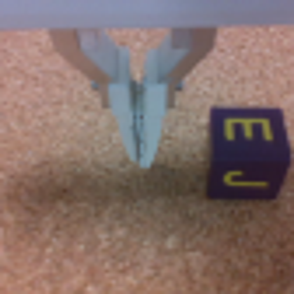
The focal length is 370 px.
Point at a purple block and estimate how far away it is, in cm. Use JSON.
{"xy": [243, 155], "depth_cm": 16.8}
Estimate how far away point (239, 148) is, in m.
0.171
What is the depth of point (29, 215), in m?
0.195
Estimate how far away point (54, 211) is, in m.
0.196
